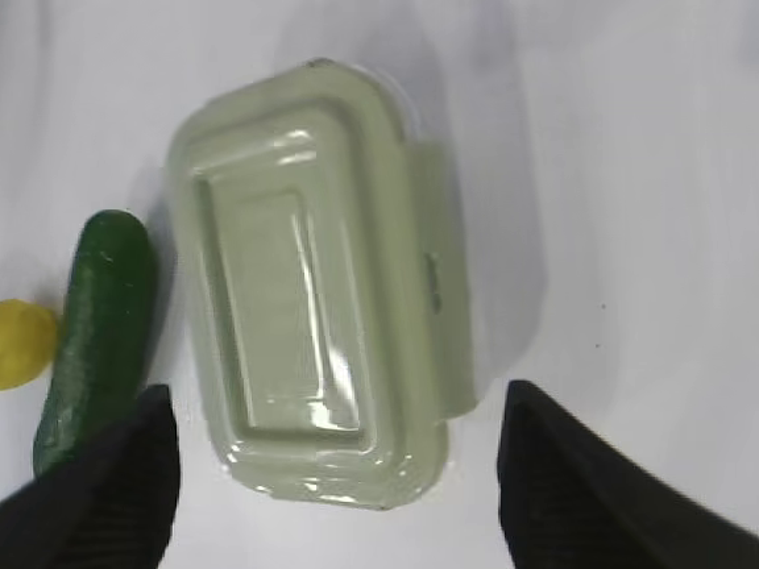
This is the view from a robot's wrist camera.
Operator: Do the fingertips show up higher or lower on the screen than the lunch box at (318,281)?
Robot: lower
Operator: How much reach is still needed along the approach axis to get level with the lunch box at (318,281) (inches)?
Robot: around 3.9 inches
